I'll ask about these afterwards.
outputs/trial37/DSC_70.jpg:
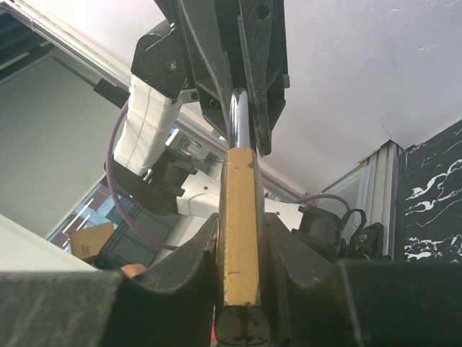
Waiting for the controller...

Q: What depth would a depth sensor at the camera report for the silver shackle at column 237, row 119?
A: 14.1 cm.
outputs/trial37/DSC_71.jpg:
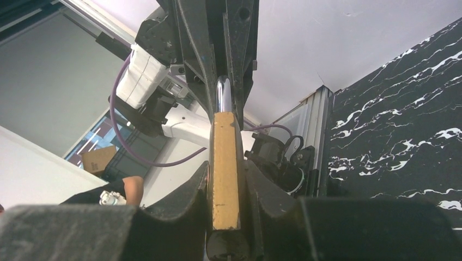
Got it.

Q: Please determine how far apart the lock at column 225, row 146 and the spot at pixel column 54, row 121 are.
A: 278.0 cm.
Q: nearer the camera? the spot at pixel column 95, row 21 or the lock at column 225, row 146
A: The lock at column 225, row 146.
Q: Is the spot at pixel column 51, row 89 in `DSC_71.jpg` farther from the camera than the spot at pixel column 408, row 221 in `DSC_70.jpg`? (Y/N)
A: Y.
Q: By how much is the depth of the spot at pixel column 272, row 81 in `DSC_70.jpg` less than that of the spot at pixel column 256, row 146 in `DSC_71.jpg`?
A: 29.4 cm.
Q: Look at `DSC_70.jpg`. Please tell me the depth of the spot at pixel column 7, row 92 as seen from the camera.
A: 272.4 cm.
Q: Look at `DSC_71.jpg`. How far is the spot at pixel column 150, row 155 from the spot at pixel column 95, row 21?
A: 178.5 cm.
